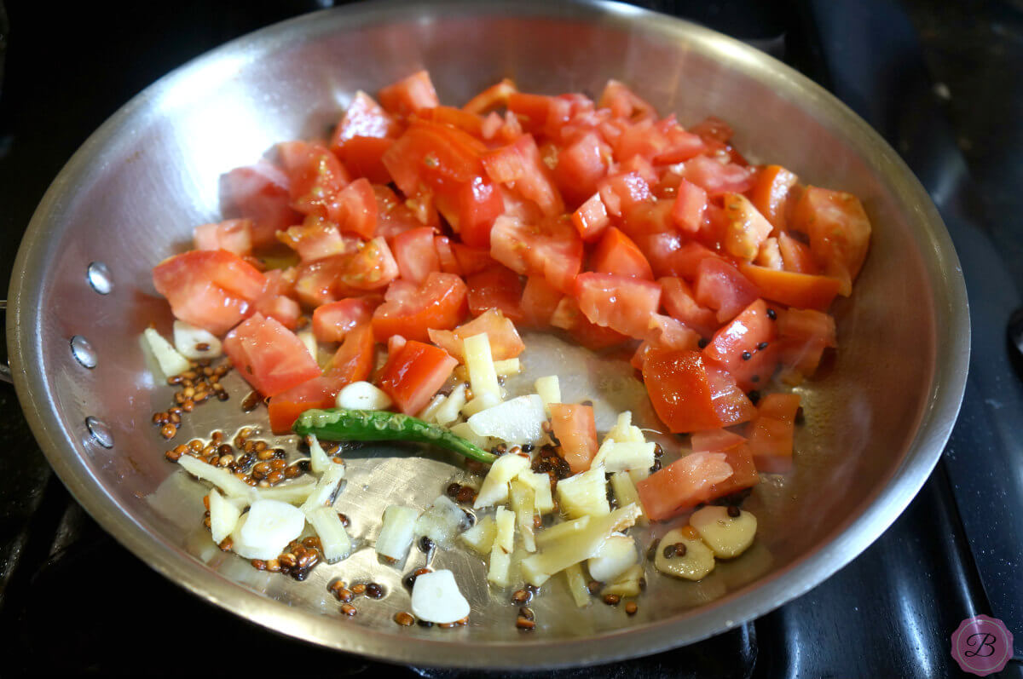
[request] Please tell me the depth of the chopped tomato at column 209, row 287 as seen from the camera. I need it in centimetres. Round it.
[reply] Approximately 25 centimetres.
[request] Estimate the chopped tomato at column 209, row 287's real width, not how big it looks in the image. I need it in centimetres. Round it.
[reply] Somewhere near 3 centimetres.
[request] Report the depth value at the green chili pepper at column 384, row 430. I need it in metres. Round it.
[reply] Somewhere near 0.23 metres.
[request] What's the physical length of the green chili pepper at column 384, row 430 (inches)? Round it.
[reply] It's about 2 inches long.
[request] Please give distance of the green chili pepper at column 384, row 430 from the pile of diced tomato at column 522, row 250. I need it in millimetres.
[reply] 64 millimetres
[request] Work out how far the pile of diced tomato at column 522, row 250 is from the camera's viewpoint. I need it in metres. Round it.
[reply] 0.26 metres from the camera.
